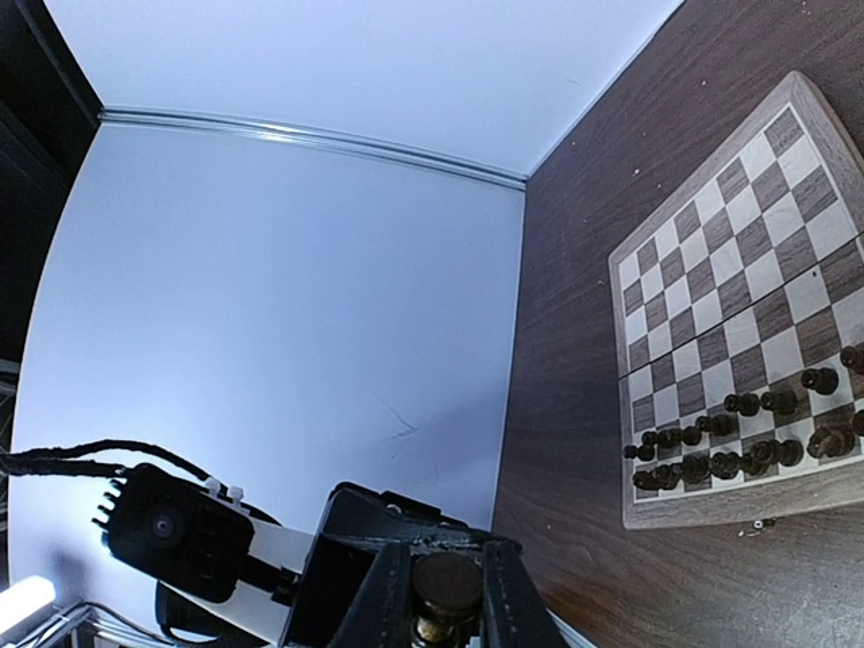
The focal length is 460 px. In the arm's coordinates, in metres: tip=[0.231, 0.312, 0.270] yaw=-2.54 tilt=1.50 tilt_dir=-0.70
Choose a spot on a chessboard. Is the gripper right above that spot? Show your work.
Chessboard: at (736, 284)
Spot straight below the gripper: right of the picture
Gap right in the picture ~ -0.009 m
Gap up in the picture ~ 0.200 m
Picture right, in the arm's axes = (cos(yaw), sin(yaw)) = (cos(-2.54), sin(-2.54)) = (-0.824, -0.566)
Picture up, in the arm's axes = (-sin(yaw), cos(yaw)) = (0.566, -0.824)
Move = gap right * picture right + gap up * picture up = -0.009 * (-0.824, -0.566) + 0.200 * (0.566, -0.824) = (0.121, -0.160) m
New position = tip + move = (0.231, 0.312) + (0.121, -0.160) = (0.352, 0.152) m
Distance to move = sqrt(0.121**2 + (-0.160)**2) = 0.201 m
Lined up (within 0.02 m)? 0.201 >= 0.02, so no
